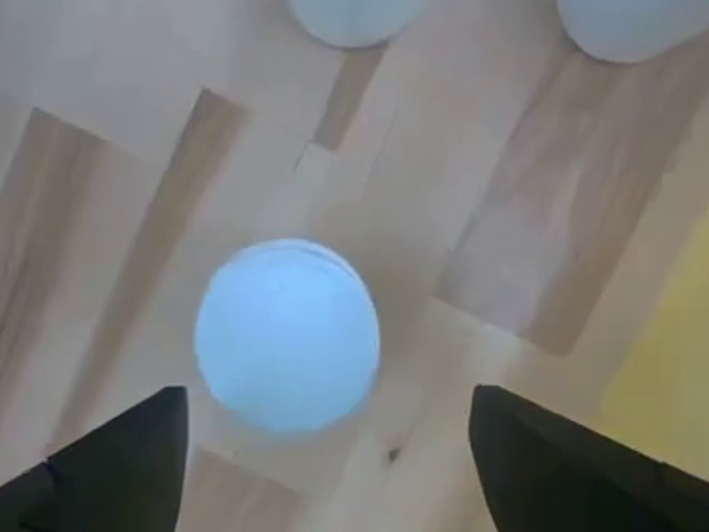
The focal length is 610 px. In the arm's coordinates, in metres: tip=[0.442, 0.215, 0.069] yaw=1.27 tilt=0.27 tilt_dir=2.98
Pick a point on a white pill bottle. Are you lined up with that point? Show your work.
White pill bottle: at (284, 331)
Spot straight below the gripper: (330, 396)
Gap right in the image ≈ -0.008 m
Gap up in the image ≈ 0.013 m
Image right, in the arm's axes = (cos(yaw), sin(yaw)) = (cos(1.27), sin(1.27)) = (0.296, 0.955)
Image up, in the arm's axes = (-sin(yaw), cos(yaw)) = (-0.955, 0.296)
Move = gap right * image right + gap up * image up = -0.008 * (0.296, 0.955) + 0.013 * (-0.955, 0.296) = (-0.015, -0.004) m
New position = tip + move = (0.442, 0.215) + (-0.015, -0.004) = (0.427, 0.211) m
Distance to move = sqrt((-0.015)^2 + (-0.004)^2) = 0.016 m
Lined up (within 0.02 m)? 0.016 < 0.02, so yes
